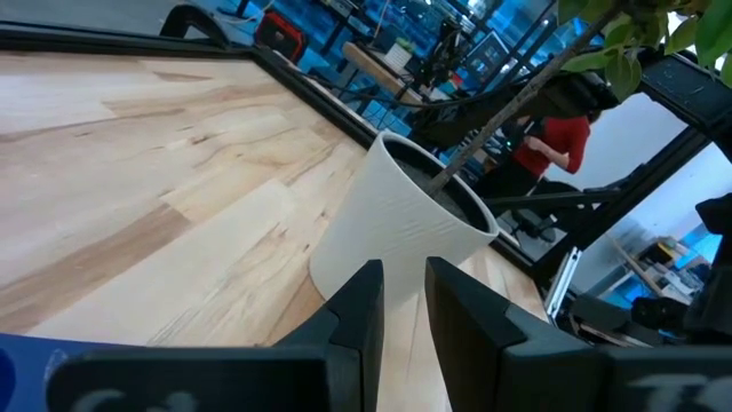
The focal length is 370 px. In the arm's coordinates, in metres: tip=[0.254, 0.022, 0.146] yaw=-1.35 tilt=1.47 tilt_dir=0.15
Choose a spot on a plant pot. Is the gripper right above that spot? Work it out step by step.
Plant pot: at (392, 227)
Going straight down, the gripper lands: below the picture
Offset right in the picture ≈ 0.048 m
Offset up in the picture ≈ 0.154 m
Picture right, in the arm's axes = (cos(yaw), sin(yaw)) = (cos(-1.35), sin(-1.35)) = (0.219, -0.976)
Picture up, in the arm's axes = (-sin(yaw), cos(yaw)) = (0.976, 0.219)
Move = offset right · picture right + offset up · picture up = 0.048 · (0.219, -0.976) + 0.154 · (0.976, 0.219) = (0.161, -0.013) m
Target = tip + move = (0.254, 0.022) + (0.161, -0.013) = (0.415, 0.009) m
Length of the move = √(0.161² + (-0.013)²) = 0.162 m
Lined up (within 0.02 m)? 0.162 ≥ 0.02, so no
